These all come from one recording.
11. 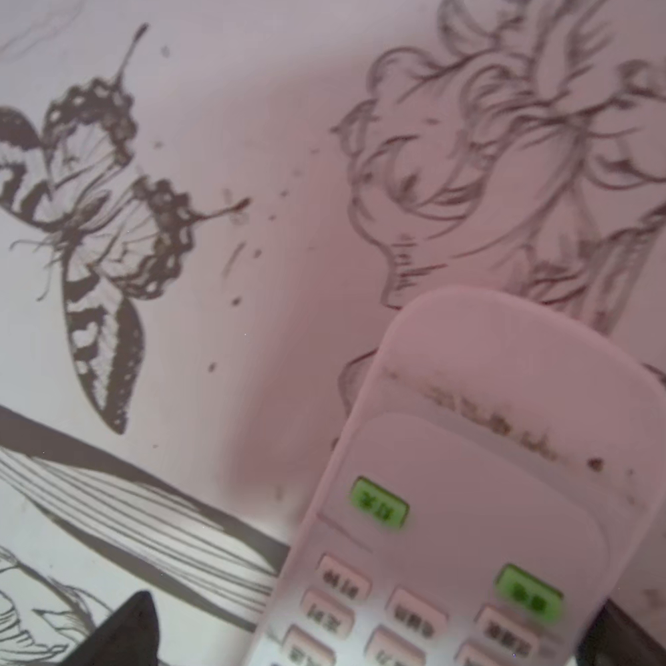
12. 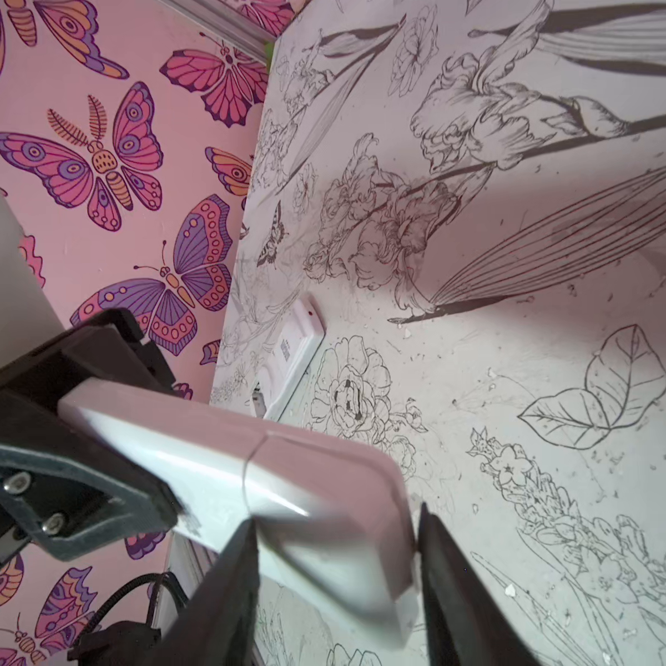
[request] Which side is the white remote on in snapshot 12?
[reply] left
